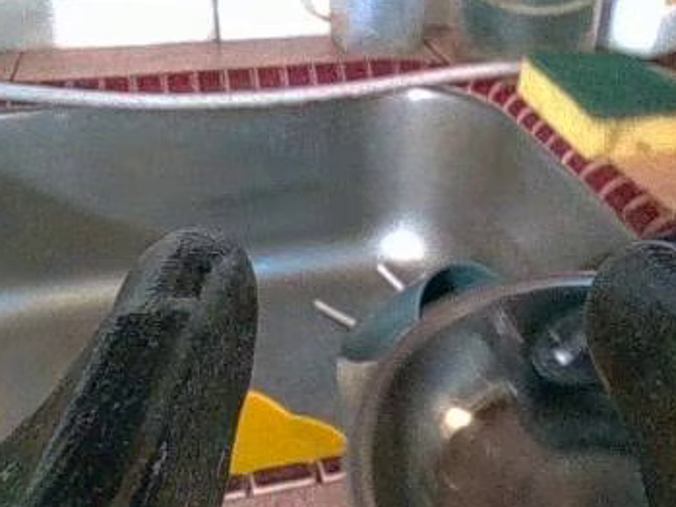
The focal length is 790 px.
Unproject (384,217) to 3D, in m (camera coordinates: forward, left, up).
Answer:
(0.563, -0.034, 0.026)

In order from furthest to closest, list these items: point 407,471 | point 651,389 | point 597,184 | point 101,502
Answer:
1. point 597,184
2. point 407,471
3. point 651,389
4. point 101,502

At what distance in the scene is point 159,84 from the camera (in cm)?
49.8

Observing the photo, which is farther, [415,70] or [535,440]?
[415,70]

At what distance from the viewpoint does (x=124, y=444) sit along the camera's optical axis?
0.064 meters

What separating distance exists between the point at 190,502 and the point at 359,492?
12.6 cm

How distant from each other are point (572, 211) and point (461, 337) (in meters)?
0.221

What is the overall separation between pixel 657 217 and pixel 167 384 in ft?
1.116

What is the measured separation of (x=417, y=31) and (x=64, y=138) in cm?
24.4

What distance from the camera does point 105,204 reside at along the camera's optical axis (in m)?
0.517

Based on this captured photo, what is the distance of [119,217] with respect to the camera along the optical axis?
0.524 m

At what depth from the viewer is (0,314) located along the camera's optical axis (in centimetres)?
50.9

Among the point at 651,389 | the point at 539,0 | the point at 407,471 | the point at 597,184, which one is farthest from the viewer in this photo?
the point at 539,0

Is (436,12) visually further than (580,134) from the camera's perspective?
Yes

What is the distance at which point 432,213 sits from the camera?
0.550 meters

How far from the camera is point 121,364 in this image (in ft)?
0.233

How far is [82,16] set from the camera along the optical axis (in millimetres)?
535

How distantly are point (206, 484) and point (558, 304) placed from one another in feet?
0.537

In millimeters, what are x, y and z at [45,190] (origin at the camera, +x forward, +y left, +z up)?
(502, 185, 40)

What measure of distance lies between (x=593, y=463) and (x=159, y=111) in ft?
1.183

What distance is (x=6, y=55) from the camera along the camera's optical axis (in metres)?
0.528

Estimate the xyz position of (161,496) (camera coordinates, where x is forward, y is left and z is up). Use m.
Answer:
(0.065, 0.014, -0.020)

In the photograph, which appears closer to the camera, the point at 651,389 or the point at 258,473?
the point at 651,389
